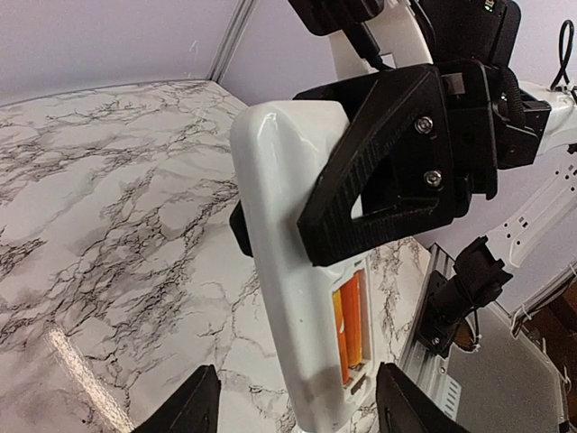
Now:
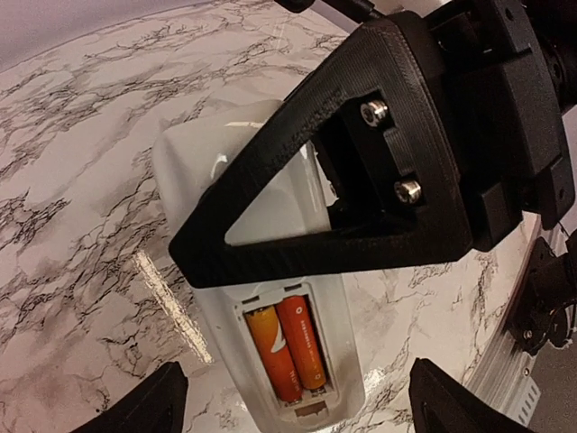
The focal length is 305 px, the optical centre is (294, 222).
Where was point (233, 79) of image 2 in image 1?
[174, 154]
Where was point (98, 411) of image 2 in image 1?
[85, 422]
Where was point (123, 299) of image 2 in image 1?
[101, 322]
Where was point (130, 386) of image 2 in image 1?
[114, 396]
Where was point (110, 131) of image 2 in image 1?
[77, 186]
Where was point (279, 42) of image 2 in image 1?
[209, 124]
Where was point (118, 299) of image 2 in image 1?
[97, 322]
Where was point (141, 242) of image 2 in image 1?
[114, 277]
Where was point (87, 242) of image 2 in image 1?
[64, 276]
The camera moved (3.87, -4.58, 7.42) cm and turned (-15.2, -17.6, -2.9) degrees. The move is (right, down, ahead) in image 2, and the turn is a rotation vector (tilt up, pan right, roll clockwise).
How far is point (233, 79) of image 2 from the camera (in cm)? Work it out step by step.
In image 1: (174, 154)
Lens distortion: too large to triangulate
Estimated depth ≈ 36.3 cm
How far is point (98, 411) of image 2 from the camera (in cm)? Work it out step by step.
In image 1: (85, 422)
Lens distortion: too large to triangulate
Estimated depth ≈ 16.5 cm
